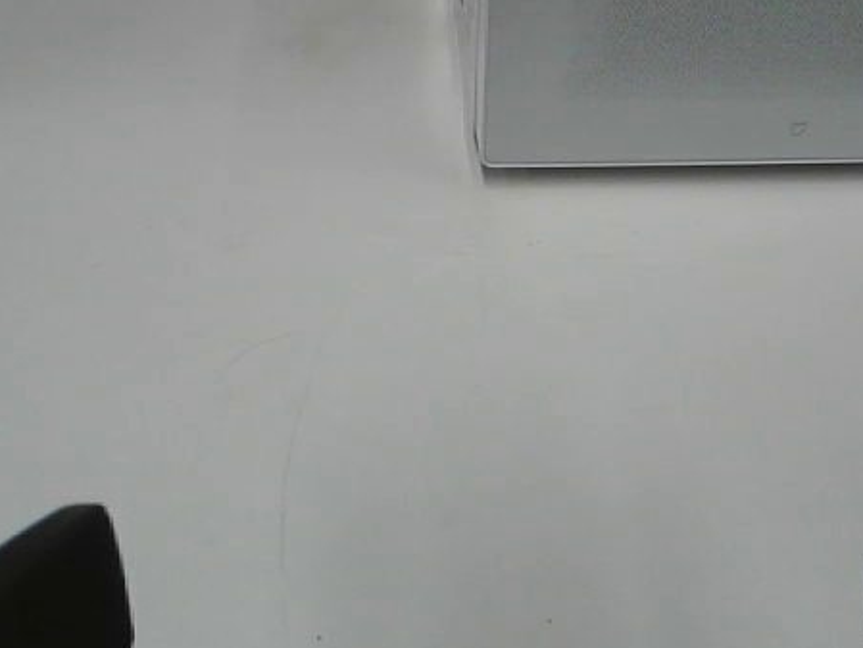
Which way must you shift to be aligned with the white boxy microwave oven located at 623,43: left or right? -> right
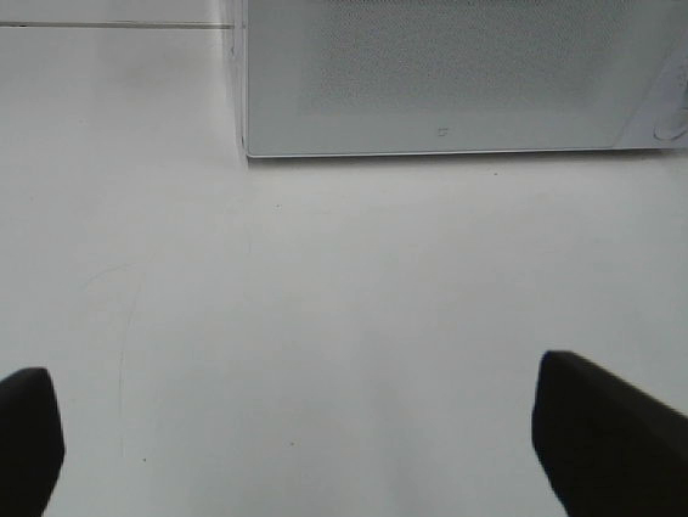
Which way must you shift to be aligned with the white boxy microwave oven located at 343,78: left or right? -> right
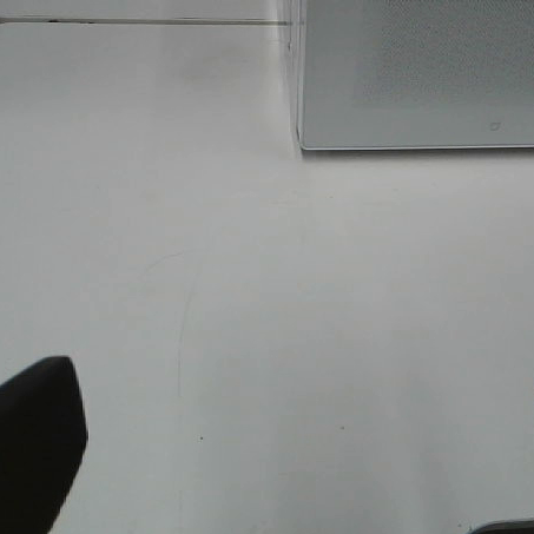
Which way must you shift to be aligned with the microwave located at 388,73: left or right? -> right
